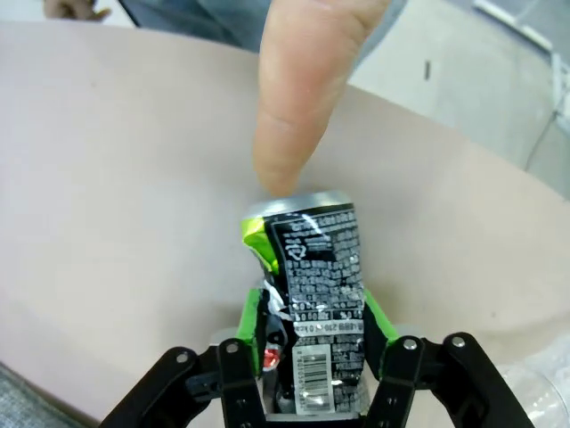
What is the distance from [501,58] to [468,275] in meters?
1.476

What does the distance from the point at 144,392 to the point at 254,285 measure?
0.293ft

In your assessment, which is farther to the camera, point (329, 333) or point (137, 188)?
point (137, 188)

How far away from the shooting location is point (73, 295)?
16.0 cm

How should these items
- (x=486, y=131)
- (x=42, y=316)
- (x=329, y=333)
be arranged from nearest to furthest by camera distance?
(x=329, y=333)
(x=42, y=316)
(x=486, y=131)

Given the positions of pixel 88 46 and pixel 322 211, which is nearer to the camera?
pixel 322 211

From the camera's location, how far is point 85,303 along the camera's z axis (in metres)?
0.160

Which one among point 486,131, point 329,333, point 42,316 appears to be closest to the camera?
point 329,333

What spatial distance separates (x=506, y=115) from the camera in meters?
1.083

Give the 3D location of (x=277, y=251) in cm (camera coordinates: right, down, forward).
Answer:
(-0.4, 1.2, 12.2)

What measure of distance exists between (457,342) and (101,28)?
0.260m

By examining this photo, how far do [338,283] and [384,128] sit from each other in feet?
0.306

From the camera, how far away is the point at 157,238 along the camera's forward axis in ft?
0.534

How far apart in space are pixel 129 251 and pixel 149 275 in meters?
0.018

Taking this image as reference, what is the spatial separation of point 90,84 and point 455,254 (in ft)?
0.794

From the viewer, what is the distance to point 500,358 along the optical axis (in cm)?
16.4

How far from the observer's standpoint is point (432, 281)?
0.541 ft

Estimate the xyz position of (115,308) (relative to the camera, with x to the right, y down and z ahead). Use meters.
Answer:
(-0.096, 0.050, 0.160)

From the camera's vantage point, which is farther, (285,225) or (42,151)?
(42,151)

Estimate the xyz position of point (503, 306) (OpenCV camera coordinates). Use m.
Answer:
(0.134, 0.054, 0.165)

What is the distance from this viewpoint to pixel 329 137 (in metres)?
0.167

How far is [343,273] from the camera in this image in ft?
0.401

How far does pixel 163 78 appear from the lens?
16.7cm
